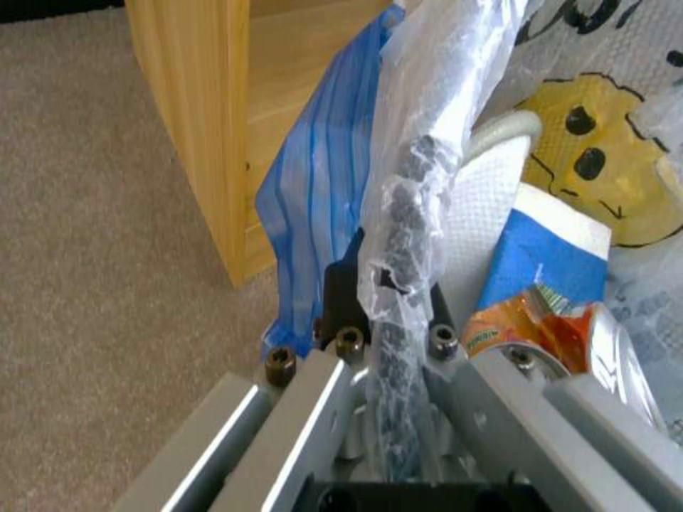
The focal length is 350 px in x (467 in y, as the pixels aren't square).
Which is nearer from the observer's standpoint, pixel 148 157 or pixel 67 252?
pixel 67 252

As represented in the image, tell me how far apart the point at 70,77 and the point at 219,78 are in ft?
1.403

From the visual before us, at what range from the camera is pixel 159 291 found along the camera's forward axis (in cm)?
43.6

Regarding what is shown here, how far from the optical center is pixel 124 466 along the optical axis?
351 millimetres

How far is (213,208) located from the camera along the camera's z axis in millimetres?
436

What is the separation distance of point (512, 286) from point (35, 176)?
22.89 inches

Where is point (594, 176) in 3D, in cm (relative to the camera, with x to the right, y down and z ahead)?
(13.5, -3.2, 18.3)

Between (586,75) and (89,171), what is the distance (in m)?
0.570

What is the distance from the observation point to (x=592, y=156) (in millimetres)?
180

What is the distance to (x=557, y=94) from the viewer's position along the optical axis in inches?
6.93

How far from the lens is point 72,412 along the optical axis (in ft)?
1.180

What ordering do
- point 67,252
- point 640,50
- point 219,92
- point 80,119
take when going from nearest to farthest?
1. point 640,50
2. point 219,92
3. point 67,252
4. point 80,119

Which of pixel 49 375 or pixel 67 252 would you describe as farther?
pixel 67 252

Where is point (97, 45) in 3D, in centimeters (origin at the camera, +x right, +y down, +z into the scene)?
(-41.4, -26.9, 58.6)

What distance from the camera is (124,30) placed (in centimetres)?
61.3

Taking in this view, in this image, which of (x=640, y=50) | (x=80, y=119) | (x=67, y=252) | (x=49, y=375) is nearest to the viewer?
(x=640, y=50)

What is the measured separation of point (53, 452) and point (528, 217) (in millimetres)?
447

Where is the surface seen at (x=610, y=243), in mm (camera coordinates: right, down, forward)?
(150, -5, 192)

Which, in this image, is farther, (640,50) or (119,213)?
(119,213)

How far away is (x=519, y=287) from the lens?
6.77 inches

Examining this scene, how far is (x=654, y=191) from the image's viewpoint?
17.1 cm

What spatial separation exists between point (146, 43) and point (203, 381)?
36.3 centimetres
